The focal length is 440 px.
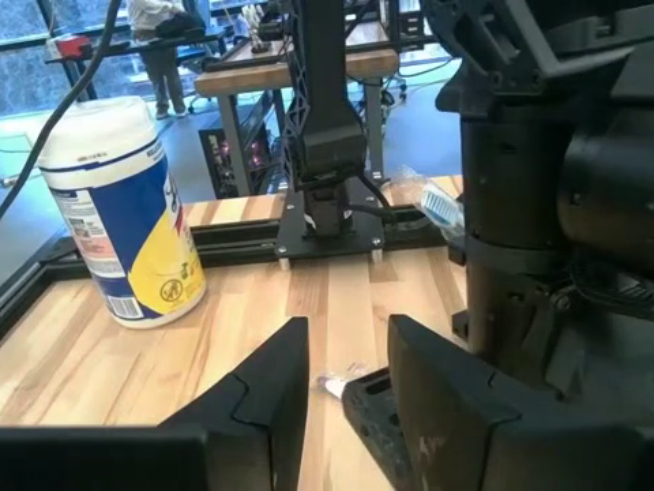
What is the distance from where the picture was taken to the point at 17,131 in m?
4.449

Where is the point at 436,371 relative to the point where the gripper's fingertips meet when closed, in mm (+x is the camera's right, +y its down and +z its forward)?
(12, 1, -34)

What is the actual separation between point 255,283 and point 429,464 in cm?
43.1

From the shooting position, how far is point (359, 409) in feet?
0.615

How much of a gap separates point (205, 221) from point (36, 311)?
0.243 meters

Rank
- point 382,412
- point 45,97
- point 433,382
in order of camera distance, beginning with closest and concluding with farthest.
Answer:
point 433,382, point 382,412, point 45,97

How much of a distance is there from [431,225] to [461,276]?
3.07 inches

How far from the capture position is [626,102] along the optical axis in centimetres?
11.7

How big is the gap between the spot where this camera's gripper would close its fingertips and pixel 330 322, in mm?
324

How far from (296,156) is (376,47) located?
56.96 inches

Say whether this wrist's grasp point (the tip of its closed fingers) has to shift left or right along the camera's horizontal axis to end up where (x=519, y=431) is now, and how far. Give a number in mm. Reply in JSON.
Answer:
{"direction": "right", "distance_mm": 18}

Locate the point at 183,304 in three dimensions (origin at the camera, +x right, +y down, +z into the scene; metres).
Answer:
(-0.149, 0.061, 0.451)

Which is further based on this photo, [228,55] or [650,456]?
[228,55]

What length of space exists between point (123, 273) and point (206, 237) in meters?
0.171

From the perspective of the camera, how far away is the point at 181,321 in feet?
1.492

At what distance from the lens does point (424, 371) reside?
0.263ft

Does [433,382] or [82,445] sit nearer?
[82,445]

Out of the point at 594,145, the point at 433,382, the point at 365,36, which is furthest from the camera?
the point at 365,36

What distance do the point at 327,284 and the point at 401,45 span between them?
157.1cm

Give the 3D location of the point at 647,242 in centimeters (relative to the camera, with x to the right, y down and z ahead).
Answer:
(7.7, -0.1, 10.7)

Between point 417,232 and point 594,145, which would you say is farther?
point 417,232

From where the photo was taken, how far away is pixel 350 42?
182.0 cm

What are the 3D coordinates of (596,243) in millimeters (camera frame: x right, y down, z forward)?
(75, -1, 125)

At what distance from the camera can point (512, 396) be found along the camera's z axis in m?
0.067

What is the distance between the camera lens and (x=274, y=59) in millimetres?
1769

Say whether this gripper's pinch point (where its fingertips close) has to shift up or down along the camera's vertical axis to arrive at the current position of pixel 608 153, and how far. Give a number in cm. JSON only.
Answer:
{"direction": "up", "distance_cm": 4.4}

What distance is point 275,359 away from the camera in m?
0.078
